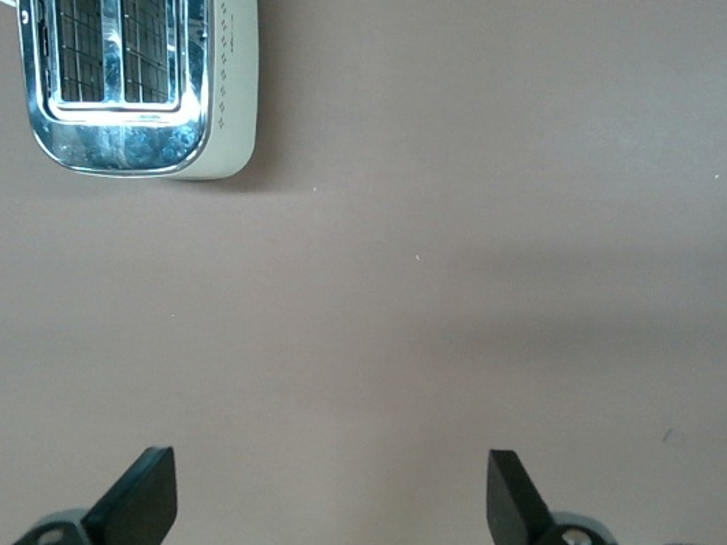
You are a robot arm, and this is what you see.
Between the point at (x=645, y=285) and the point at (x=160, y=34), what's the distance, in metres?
0.57m
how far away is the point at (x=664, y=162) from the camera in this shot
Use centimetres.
58cm
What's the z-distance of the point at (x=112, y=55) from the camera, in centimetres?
43cm
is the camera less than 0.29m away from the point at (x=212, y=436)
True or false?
false
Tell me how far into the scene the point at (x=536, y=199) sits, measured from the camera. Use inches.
23in
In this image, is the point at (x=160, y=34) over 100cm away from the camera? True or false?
false
